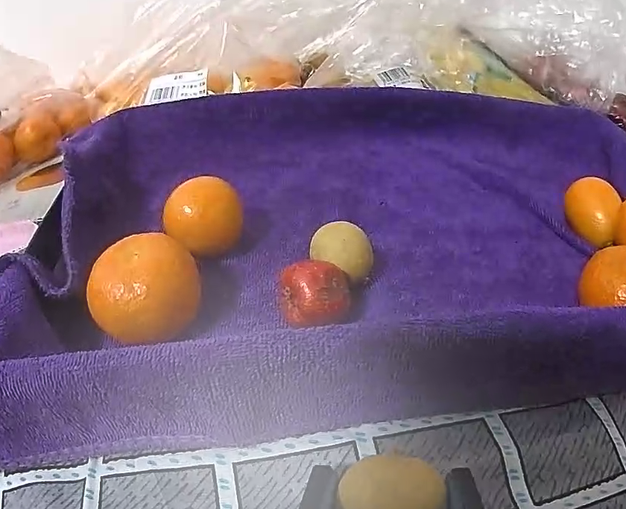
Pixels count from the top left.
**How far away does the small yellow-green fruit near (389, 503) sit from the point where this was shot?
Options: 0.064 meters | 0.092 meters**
0.092 meters

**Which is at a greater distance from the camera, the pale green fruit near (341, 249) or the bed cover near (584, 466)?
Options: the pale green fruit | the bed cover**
the pale green fruit

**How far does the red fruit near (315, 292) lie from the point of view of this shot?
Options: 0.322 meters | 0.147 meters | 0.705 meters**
0.147 meters

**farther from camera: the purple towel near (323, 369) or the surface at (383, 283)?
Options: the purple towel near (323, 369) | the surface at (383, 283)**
the surface at (383, 283)

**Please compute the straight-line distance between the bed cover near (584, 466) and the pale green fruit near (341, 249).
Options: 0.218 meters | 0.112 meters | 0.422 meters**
0.112 meters

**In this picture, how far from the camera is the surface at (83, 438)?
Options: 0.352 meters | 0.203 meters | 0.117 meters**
0.117 meters

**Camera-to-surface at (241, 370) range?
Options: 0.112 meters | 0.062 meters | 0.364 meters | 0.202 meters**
0.112 meters

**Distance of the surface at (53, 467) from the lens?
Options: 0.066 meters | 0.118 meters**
0.118 meters

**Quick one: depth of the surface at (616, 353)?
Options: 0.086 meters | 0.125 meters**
0.125 meters

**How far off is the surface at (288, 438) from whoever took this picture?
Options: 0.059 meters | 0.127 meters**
0.127 meters

